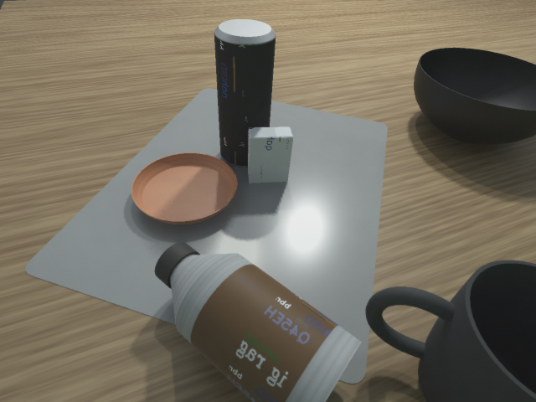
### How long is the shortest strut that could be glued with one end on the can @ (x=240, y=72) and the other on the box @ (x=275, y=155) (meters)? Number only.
0.005

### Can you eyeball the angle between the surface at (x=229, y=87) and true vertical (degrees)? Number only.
0

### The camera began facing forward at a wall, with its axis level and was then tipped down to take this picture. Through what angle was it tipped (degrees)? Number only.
44

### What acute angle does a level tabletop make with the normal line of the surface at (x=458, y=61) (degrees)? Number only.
8

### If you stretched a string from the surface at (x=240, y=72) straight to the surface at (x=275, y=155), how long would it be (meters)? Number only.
0.081

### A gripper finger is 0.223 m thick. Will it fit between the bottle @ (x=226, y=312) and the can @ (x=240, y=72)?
no

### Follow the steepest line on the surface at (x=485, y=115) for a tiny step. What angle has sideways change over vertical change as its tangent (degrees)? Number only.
6

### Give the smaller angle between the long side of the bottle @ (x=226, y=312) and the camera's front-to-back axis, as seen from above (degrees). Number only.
54

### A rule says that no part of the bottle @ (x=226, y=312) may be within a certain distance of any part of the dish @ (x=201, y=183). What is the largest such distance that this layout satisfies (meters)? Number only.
0.043

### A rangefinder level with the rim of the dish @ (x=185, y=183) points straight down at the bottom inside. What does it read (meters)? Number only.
0.011

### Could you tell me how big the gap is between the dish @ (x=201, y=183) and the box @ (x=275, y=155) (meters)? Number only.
0.014

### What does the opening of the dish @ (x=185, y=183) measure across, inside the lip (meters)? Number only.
0.095

